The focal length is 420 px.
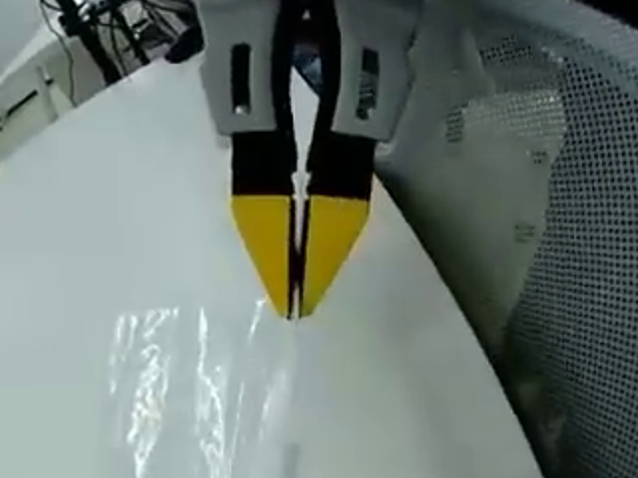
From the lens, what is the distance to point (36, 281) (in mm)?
379

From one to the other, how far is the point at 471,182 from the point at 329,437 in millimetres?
182

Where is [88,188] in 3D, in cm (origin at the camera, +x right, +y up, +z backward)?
(-27.5, 7.2, -45.7)

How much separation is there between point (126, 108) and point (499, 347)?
0.582 metres

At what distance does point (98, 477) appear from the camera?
227mm

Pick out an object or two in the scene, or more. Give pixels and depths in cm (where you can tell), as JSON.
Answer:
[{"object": "white table", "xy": [18, 239], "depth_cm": 44.7}, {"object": "clear plastic zip bag", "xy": [200, 403]}]

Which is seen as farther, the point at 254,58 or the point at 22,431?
the point at 22,431

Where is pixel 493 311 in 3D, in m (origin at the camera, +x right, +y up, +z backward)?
(0.114, -0.043, -0.257)

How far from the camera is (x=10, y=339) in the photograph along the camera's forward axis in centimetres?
33.7

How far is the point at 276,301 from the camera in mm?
154

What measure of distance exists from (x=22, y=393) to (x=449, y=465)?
350 mm

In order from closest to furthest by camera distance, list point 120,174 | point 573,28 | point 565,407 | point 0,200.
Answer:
point 573,28 → point 565,407 → point 120,174 → point 0,200

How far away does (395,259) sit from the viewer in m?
0.278

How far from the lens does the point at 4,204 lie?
0.535 m

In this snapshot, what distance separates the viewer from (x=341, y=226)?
14.9 cm

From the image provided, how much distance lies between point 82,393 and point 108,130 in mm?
405

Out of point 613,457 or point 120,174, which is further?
point 120,174

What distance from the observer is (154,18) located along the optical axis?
1876 mm
